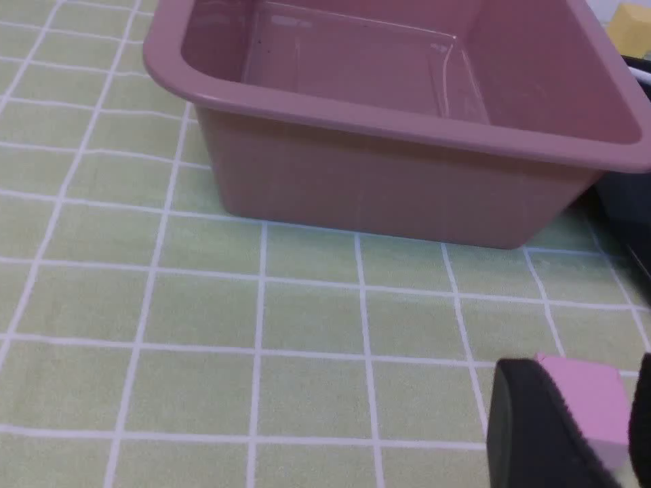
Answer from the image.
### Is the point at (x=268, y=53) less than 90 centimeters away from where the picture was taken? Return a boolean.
true

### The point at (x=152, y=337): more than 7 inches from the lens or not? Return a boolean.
true

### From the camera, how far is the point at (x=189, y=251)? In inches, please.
roughly 11.5 inches

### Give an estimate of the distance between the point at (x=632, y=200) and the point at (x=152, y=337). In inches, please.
roughly 11.4 inches

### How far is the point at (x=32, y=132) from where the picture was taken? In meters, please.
roughly 0.332 meters

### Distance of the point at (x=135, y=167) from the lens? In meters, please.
roughly 0.327 meters

